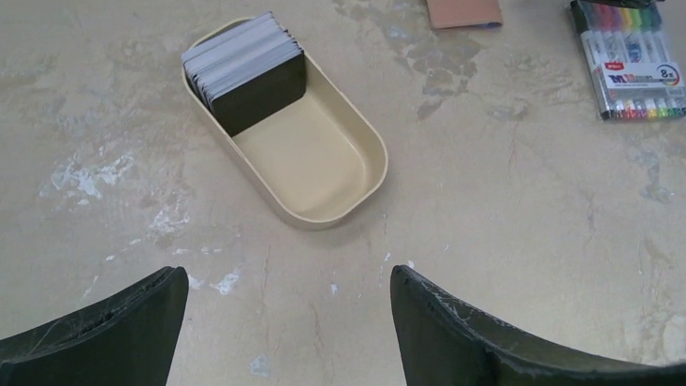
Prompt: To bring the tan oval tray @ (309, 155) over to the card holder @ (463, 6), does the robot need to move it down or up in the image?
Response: up

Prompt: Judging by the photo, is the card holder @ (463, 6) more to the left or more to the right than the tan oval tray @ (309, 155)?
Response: right

